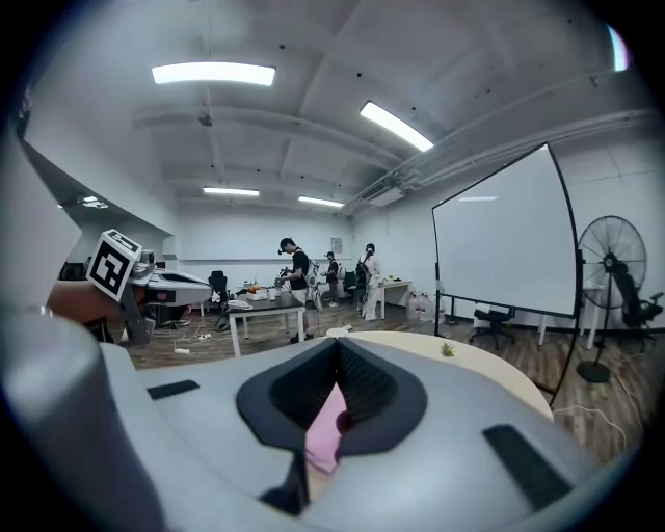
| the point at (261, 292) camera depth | 1.90 m. |
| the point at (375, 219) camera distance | 4.73 m. |
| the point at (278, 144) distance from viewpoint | 2.50 m. |
